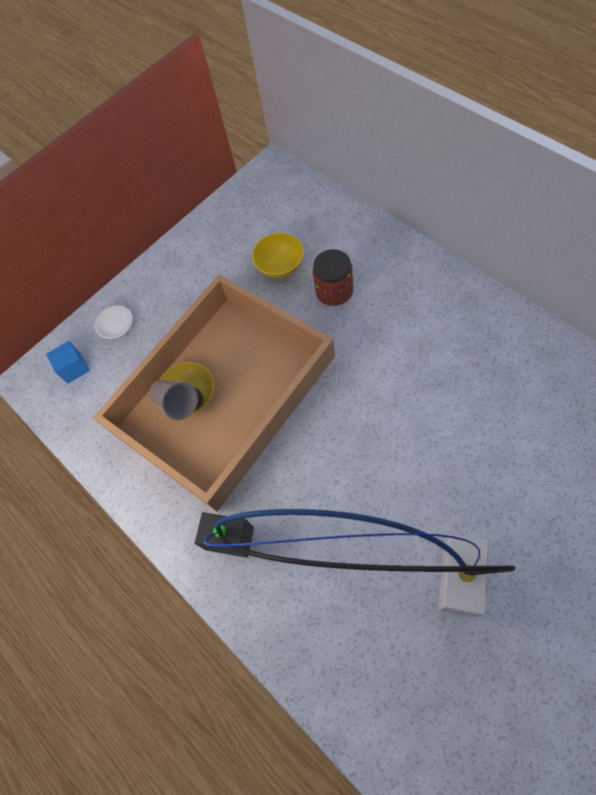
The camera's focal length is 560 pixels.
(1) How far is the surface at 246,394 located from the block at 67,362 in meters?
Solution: Around 0.386 m
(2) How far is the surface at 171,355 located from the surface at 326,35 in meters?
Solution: Around 0.691 m
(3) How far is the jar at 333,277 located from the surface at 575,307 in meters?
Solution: Around 0.481 m
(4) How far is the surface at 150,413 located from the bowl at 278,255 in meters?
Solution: Around 0.466 m
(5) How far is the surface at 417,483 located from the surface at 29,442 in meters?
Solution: Around 1.452 m
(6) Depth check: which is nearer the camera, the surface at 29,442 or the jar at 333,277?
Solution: The jar at 333,277
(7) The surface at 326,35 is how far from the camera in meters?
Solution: Around 1.054 m
